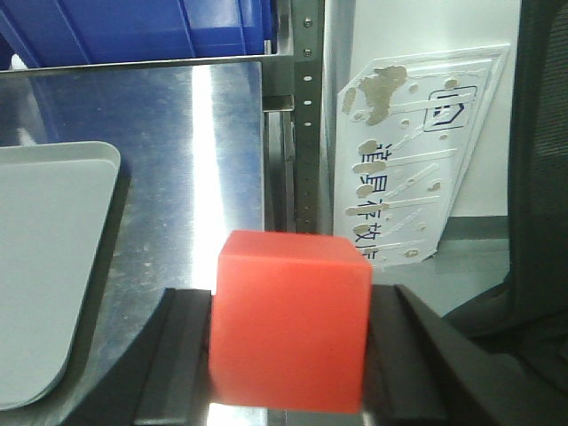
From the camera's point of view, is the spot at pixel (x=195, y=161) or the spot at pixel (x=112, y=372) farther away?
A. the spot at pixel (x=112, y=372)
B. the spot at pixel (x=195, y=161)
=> B.
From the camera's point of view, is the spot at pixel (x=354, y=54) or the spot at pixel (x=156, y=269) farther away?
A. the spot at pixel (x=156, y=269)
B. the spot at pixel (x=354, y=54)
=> B.
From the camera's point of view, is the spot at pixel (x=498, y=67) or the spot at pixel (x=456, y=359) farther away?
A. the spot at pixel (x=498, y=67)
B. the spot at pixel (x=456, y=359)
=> A.
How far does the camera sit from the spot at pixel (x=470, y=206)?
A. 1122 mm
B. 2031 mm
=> A.
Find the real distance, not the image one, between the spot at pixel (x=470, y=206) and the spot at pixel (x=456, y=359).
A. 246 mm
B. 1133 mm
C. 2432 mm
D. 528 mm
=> B.
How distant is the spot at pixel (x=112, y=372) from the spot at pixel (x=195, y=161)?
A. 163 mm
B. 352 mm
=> B.
